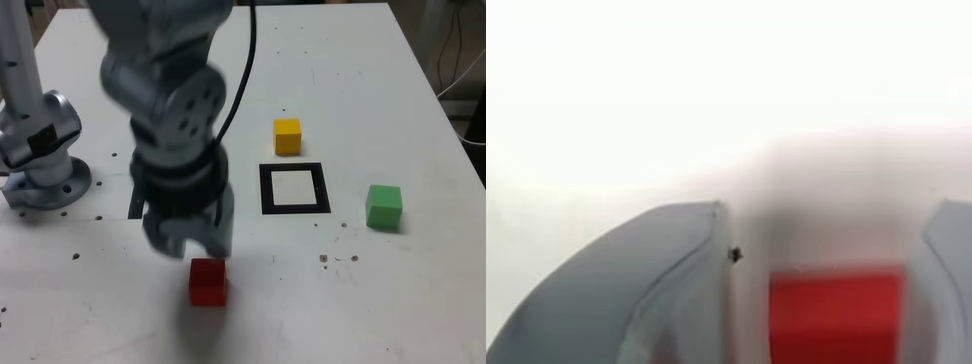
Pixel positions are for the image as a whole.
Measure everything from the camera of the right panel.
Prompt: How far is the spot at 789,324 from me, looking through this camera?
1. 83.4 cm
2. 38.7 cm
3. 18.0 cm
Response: 3. 18.0 cm

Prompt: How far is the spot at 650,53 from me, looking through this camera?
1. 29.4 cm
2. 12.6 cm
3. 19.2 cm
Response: 3. 19.2 cm

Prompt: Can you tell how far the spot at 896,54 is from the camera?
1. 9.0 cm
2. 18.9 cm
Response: 2. 18.9 cm

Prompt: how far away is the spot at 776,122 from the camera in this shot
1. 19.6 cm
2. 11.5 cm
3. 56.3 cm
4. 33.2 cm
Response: 1. 19.6 cm

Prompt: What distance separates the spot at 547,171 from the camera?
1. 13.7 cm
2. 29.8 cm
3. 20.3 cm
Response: 3. 20.3 cm

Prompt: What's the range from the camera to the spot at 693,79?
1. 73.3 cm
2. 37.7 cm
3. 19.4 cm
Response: 3. 19.4 cm

